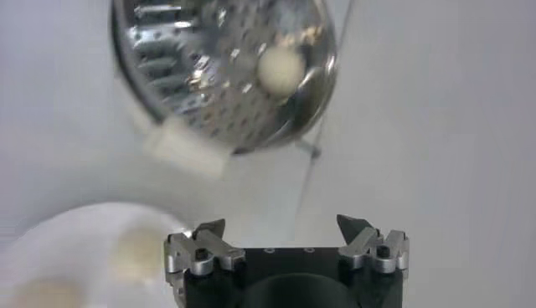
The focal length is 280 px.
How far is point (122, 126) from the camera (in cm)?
45.2
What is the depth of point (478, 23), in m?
0.457
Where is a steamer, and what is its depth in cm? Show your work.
Pixel: (184, 92)
Edge pixels: (123, 77), (336, 77)
Span in the image = 336 − 123 = 213 px
True span ≈ 28.3 cm
Depth = focal length × true span ÷ span in the image = 280 × 28.3 ÷ 213 = 37.2 cm
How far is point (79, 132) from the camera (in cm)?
41.9
